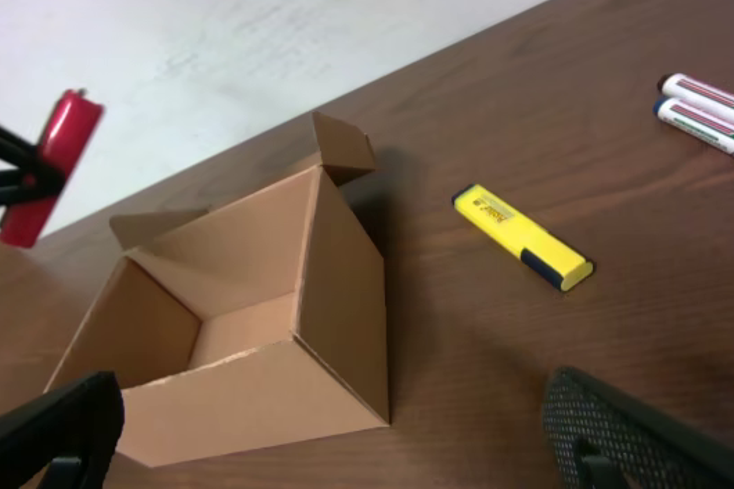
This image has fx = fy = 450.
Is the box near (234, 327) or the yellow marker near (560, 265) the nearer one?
yellow marker

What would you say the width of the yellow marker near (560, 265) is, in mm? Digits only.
23

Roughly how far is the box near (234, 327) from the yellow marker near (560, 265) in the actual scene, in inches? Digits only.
10.3

